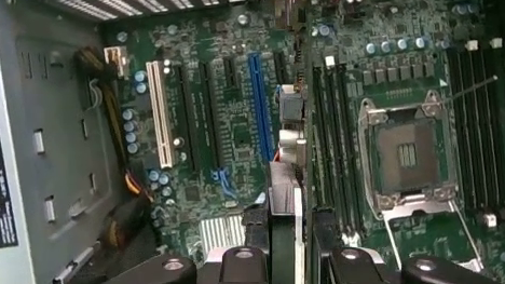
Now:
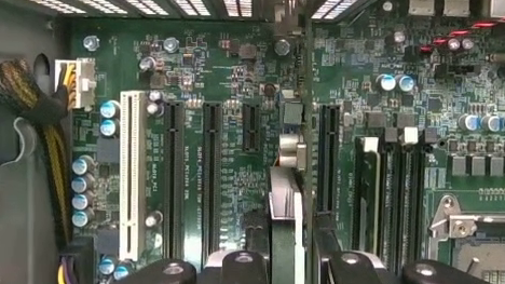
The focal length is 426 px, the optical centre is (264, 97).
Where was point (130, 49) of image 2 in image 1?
[146, 36]
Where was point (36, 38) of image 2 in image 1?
[90, 37]
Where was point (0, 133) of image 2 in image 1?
[82, 92]
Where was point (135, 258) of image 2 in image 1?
[171, 166]
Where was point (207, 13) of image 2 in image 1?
[192, 6]
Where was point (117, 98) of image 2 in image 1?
[143, 68]
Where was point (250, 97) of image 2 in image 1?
[227, 55]
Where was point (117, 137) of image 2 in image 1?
[147, 93]
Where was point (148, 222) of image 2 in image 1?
[175, 144]
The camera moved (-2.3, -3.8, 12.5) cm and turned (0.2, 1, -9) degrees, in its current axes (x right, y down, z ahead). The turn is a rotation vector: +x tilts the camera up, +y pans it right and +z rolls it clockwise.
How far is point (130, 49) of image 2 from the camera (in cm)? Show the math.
Same point in image 1: (146, 36)
Lens distortion: small
With the camera's turn undone = (146, 36) rotated by (-0.2, -1, 9) degrees = (149, 19)
Shift in y = 19 − 49 = -30 px
Pixels from centre = 19 − 97 = -78 px
Depth = (focal length × move down − pixels from centre × move ahead) ÷ shift = (426 × (-3.8) − (-78) × 12.5) ÷ (-30) = (-1618.8 − (-975)) ÷ (-30) = -643.8 ÷ (-30) = 21.5 cm
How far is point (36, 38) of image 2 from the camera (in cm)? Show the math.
Same point in image 1: (90, 37)
Lens distortion: small
With the camera's turn undone = (90, 37) rotated by (-0.2, -1, 9) degrees = (93, 11)
Shift in x = 93 − 36 = 57 px
Pixels from centre = 93 − 264 = -171 px
Depth = (focal length × move right − pixels from centre × move ahead) ÷ shift = (426 × (-2.3) − (-171) × 12.5) ÷ 57 = (-979.8 − (-2137.5)) ÷ 57 = 1157.7 ÷ 57 = 20.3 cm
